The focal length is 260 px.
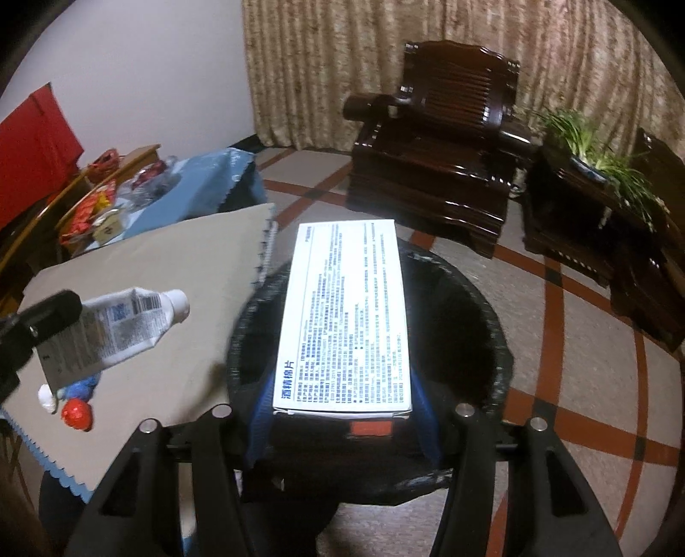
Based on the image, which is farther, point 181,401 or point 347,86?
point 347,86

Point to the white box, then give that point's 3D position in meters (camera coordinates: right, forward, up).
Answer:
(347, 317), at (0.002, 0.110, -0.010)

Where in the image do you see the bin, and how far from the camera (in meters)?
(492,326), 0.277 meters

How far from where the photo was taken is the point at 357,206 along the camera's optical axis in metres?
1.35

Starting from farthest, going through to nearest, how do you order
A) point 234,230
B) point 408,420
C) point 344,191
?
point 344,191
point 234,230
point 408,420

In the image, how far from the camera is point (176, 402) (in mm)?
269

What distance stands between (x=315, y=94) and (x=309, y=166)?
0.66 meters

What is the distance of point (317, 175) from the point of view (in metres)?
1.71

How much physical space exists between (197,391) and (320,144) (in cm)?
225.4

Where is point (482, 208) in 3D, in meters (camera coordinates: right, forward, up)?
(0.590, 0.967, 0.359)

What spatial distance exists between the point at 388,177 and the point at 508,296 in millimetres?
746

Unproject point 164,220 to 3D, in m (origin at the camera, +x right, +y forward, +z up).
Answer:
(-0.483, 0.571, 0.193)

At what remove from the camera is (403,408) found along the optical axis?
8.8 cm

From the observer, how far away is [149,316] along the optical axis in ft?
0.46

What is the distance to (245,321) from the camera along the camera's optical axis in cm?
31.3

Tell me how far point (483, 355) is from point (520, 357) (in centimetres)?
69.1

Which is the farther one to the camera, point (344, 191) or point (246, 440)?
point (344, 191)

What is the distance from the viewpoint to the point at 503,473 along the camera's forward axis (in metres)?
0.52

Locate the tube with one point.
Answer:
[116, 330]

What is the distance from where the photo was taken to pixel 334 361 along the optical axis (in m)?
0.10
